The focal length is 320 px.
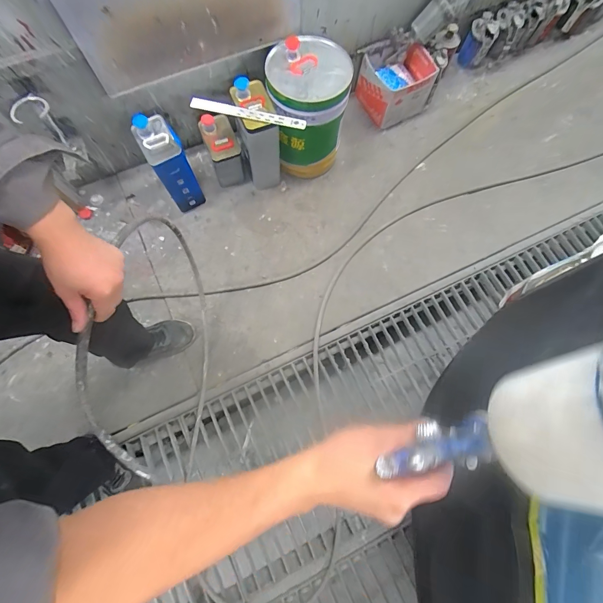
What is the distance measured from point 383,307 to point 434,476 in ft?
2.91

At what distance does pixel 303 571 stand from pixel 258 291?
84.5 centimetres

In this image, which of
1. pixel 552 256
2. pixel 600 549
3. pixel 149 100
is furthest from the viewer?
pixel 552 256

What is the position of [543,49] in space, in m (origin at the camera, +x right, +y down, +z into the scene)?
(1.203, -1.255, 1.592)

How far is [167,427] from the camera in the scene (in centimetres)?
101.9

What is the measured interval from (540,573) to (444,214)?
1134mm

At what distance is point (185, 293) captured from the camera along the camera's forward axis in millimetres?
1139

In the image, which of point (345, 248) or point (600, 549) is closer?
point (600, 549)

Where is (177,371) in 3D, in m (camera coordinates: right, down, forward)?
(-0.411, 0.234, 1.061)

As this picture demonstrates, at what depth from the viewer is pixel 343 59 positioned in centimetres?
99.2

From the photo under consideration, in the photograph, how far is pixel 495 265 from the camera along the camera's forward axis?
1.22 m

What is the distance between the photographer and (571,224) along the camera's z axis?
4.217 ft

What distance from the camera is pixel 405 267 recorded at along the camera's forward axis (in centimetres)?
118.8

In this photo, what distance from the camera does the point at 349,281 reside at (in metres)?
1.16

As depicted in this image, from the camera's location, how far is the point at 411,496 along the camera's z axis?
10.69 inches

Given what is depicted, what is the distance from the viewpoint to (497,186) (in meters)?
1.31

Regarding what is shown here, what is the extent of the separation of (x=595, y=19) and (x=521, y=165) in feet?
3.21

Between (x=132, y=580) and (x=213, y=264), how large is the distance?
1020 mm

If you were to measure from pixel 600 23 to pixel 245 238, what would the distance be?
2119 mm

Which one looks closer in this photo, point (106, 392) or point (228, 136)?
point (106, 392)

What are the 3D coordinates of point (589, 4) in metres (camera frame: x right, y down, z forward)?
(1.322, -1.364, 1.467)

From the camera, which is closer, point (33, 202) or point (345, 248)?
point (33, 202)

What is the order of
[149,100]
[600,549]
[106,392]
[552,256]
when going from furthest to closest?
1. [552,256]
2. [149,100]
3. [106,392]
4. [600,549]
